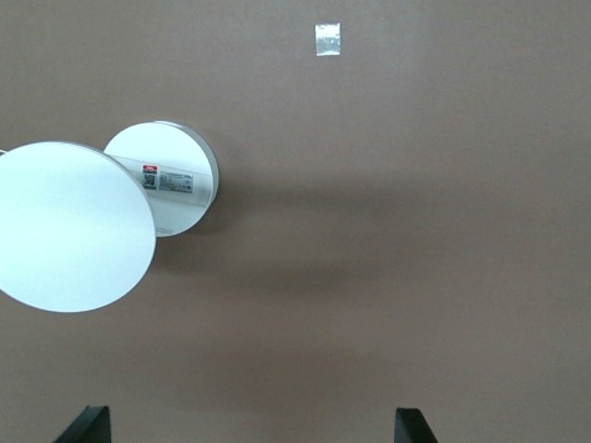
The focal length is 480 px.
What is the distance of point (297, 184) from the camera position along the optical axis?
1.722 feet

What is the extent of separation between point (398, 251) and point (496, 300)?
13.2 centimetres

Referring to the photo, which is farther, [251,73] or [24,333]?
[24,333]

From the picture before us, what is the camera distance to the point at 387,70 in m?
0.495

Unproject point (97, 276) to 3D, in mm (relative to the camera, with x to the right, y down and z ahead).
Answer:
(-132, 37, 319)

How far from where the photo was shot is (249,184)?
0.524 metres

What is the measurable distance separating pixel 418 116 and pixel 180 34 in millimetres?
256

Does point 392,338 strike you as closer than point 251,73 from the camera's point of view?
No

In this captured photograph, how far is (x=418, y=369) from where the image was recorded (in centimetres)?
58.3

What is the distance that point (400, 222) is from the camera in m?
0.536

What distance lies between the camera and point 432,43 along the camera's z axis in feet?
1.605

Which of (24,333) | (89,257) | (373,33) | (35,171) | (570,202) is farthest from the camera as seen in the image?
(24,333)

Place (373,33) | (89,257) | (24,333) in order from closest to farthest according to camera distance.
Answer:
(89,257) → (373,33) → (24,333)

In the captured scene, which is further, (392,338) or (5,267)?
(392,338)

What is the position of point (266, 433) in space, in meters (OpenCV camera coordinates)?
(-0.037, 0.271, 0.606)

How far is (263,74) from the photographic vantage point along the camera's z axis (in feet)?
1.625

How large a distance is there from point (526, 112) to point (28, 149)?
462 mm

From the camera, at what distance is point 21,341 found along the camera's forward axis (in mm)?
571

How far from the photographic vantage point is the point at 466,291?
0.558m

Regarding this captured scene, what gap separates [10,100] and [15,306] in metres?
0.238

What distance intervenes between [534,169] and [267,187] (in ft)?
0.940

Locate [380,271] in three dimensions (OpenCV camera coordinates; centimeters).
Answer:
(9.7, 5.7, 55.1)

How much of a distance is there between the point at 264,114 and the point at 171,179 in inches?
4.63
